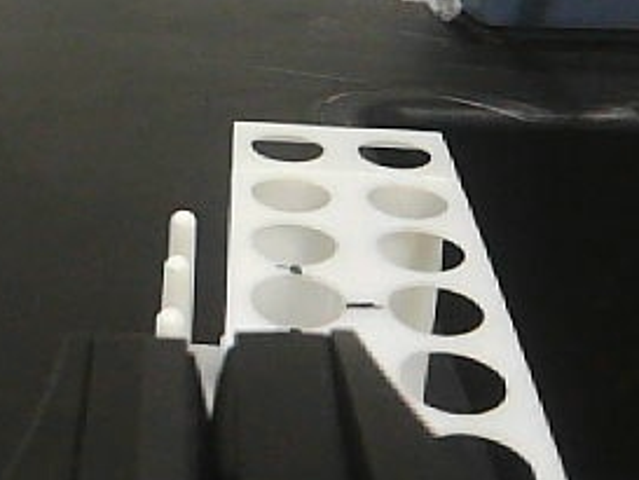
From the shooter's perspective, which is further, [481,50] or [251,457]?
[481,50]

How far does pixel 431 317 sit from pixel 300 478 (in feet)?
0.657

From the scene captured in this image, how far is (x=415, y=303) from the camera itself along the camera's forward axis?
0.977 ft

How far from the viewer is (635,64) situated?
0.708 meters

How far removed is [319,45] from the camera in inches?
27.84

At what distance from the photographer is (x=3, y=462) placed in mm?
374

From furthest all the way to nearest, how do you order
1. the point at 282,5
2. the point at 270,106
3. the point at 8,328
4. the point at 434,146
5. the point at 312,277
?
the point at 282,5
the point at 270,106
the point at 8,328
the point at 434,146
the point at 312,277

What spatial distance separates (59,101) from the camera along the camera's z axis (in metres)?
0.608

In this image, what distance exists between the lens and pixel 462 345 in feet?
0.922

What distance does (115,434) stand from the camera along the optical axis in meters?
0.097

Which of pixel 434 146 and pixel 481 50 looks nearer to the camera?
pixel 434 146

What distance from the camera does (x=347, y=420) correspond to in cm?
10.2

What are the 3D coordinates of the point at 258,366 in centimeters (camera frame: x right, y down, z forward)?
(-0.6, 1.2, 11.0)

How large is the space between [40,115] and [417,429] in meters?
0.520

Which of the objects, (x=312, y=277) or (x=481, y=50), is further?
(x=481, y=50)

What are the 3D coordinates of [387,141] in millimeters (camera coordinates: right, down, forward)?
(22, -32, 380)

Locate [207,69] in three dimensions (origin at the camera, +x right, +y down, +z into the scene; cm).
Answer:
(-6.4, -9.7, 66.2)

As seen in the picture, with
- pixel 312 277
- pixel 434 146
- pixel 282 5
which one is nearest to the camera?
pixel 312 277

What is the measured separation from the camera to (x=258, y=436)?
0.100 metres

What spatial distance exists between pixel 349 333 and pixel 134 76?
54.9cm

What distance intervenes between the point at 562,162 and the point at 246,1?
0.249 meters

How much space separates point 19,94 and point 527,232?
289 millimetres

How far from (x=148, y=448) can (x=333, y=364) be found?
0.023 meters
